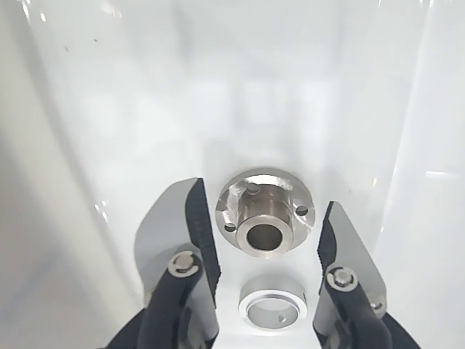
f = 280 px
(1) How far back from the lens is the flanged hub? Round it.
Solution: Approximately 0.14 m.
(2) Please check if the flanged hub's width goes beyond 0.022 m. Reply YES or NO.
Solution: YES.
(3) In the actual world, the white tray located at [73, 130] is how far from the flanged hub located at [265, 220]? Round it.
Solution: Approximately 0.11 m.
